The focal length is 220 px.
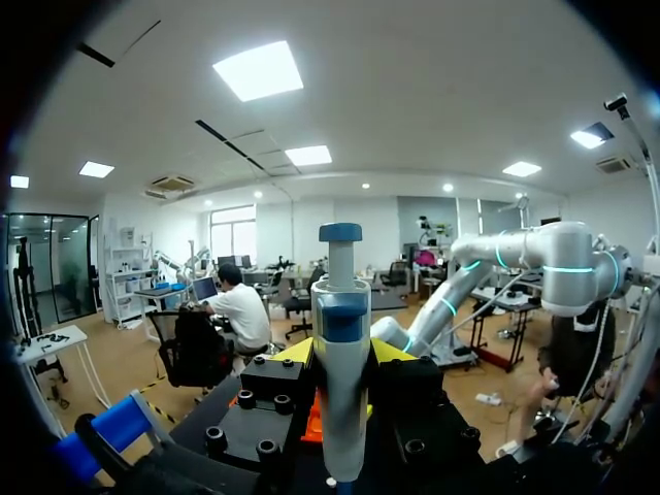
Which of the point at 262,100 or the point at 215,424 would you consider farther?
the point at 262,100

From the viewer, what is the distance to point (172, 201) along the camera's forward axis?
3.784 meters

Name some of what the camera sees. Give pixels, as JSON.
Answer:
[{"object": "grey pipette", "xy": [339, 340]}]

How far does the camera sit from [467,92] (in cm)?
129.7

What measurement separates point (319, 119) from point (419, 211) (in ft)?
13.132

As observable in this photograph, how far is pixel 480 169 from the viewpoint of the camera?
3.168 meters

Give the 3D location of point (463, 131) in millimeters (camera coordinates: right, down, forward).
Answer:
(1501, -1544, 2031)

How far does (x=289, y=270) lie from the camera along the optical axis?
4417 mm

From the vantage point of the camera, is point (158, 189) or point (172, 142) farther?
point (158, 189)

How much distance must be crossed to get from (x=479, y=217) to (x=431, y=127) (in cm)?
423.3

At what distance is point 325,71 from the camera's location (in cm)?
126.4

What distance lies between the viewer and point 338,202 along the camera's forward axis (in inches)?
208.49

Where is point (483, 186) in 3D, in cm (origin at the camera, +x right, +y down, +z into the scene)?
(316.6, -159.6, 392.2)

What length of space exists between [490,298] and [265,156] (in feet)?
11.225

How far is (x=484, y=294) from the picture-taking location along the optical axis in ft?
6.755

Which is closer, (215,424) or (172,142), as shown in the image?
(215,424)

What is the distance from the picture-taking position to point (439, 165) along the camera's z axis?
3.241 meters

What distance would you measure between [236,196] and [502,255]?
16.642 feet
